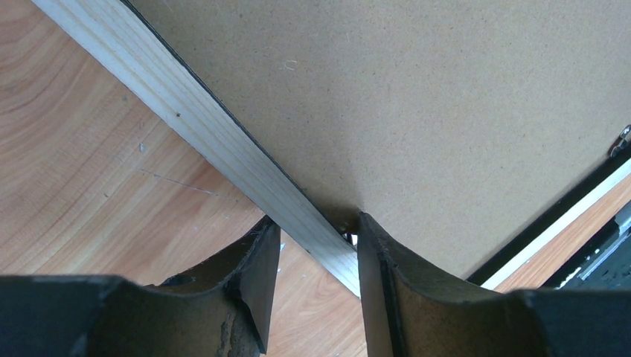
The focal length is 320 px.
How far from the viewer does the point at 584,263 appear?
0.279m

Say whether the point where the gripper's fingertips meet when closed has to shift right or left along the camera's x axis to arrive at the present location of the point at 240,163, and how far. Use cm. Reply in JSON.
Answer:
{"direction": "left", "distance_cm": 2.7}

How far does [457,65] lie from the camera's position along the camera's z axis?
14.2cm

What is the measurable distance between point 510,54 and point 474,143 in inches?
1.72

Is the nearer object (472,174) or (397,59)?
(397,59)

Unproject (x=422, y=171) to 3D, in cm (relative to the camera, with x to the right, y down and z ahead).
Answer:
(5.0, -0.5, 16.1)

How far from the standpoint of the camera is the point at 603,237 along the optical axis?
27.4cm

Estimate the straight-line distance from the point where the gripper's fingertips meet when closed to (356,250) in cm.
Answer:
2.3

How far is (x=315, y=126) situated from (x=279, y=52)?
32 mm

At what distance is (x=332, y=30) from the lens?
121 millimetres

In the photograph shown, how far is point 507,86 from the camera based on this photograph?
15.6 centimetres

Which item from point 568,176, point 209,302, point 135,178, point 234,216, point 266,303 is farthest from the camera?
point 568,176

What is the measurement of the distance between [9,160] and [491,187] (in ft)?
0.737

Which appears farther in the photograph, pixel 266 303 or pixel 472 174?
pixel 472 174

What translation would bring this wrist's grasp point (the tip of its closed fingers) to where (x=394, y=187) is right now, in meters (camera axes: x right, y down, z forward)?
(0.037, -0.015, 0.009)

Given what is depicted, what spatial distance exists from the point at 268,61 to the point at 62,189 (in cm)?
9.8

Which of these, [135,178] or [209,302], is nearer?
[209,302]

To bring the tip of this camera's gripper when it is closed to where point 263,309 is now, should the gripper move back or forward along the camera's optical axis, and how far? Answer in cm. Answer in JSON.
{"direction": "back", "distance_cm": 4.2}

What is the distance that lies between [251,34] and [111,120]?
0.066 meters

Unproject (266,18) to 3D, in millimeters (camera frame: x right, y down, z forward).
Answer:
(-19, -58, 113)

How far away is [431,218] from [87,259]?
0.557ft

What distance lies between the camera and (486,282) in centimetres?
20.9

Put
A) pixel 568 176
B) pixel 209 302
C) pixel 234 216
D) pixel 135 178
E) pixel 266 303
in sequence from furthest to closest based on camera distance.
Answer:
pixel 568 176 → pixel 234 216 → pixel 135 178 → pixel 266 303 → pixel 209 302

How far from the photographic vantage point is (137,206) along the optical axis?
141 mm

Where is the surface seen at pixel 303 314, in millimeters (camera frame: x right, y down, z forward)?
(-11, 81, 196)

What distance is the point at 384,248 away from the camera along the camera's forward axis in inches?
3.94

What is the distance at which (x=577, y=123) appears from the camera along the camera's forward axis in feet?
0.608
